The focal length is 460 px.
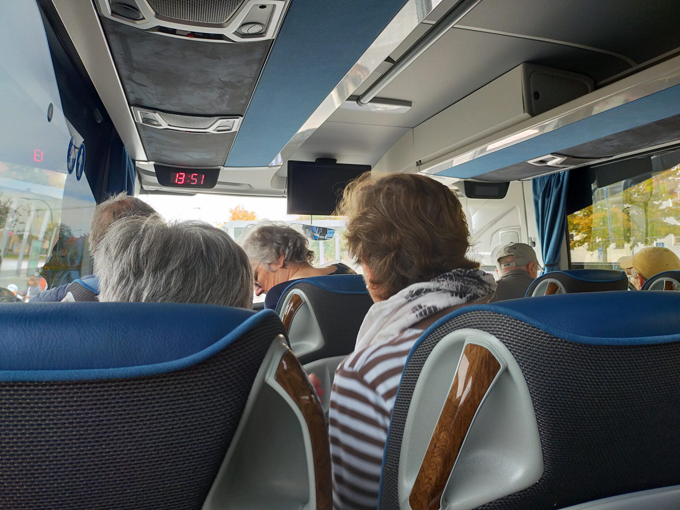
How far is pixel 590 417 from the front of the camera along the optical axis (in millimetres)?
601

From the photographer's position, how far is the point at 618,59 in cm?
323

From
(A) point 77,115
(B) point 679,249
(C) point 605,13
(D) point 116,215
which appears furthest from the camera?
(B) point 679,249

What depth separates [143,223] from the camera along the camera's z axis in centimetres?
110

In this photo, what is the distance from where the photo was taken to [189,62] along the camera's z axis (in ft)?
7.47

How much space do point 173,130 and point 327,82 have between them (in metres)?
1.39

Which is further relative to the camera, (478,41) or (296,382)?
(478,41)

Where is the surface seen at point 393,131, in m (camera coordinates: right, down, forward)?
(0.57, -1.30, 4.83)

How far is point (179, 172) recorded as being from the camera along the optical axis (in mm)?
4523

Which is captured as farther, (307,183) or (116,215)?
(307,183)

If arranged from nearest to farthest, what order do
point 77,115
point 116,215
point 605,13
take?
point 116,215
point 605,13
point 77,115

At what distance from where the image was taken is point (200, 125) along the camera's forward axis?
10.5 ft

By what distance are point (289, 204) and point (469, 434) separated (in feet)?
15.0

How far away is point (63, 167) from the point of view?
304 cm

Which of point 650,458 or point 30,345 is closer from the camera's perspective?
point 30,345

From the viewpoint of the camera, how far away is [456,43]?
9.78ft

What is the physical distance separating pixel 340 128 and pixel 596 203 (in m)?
3.10

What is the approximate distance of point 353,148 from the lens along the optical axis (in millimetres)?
5320

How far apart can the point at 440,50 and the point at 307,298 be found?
2.14m

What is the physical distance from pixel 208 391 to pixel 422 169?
4440 millimetres

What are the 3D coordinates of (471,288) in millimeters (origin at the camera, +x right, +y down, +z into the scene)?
(316, 81, 1098)

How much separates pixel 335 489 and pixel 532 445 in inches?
23.2

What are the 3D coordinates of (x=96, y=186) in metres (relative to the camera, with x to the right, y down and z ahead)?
(-2.10, -0.60, 3.96)
